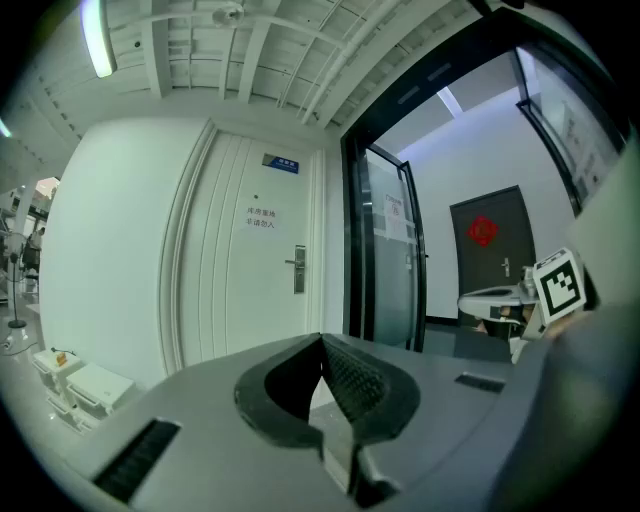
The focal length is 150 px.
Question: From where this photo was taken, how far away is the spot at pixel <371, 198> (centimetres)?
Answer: Approximately 125.0 centimetres.

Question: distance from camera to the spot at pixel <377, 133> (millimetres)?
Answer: Close to 1293 millimetres.

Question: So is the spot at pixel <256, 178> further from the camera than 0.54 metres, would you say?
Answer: yep

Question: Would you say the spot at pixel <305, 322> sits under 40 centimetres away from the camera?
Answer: nope

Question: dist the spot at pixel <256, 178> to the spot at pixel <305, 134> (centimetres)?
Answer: Close to 76.8 centimetres.

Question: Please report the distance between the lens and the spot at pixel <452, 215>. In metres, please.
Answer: Close to 3.119 metres.

